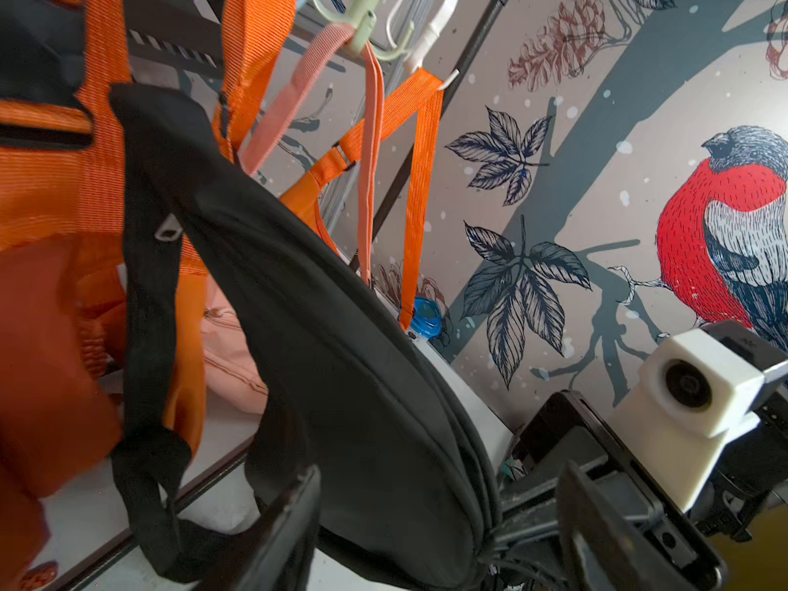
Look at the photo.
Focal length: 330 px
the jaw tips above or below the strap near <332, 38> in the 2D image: Below.
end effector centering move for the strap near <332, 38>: Left: 7.7 cm; up: 13.2 cm.
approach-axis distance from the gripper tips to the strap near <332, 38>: 23.5 cm.
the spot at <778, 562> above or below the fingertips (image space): Below.
